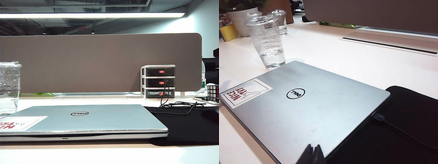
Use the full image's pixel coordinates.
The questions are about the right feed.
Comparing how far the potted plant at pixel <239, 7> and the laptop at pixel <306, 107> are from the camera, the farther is the potted plant.
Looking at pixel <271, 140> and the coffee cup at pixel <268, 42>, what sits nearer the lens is pixel <271, 140>.
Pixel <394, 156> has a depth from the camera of 234 millimetres.
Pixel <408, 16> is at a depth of 647 millimetres.
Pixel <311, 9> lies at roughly 1025 millimetres from the camera.
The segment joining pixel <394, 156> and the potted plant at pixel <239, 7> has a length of 1021 millimetres.
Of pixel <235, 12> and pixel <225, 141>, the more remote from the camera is pixel <235, 12>.
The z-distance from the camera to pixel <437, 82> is 383 millimetres.
